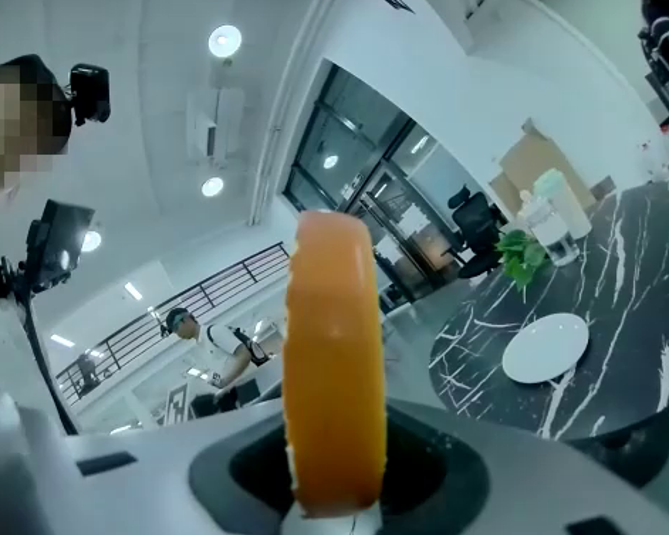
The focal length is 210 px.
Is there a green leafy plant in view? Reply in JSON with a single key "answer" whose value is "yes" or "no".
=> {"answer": "yes"}
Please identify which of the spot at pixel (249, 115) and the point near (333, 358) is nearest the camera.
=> point near (333, 358)
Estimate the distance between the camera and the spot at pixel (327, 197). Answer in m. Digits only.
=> 4.89
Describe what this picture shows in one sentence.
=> A tilted wide-angle view of a bright indoor space shows an orange-yellow object held close to the camera, a dark marbled table with a white plate on it to the right, and people on the left.
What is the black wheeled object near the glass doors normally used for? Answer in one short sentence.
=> It is an office chair, used for sitting on.
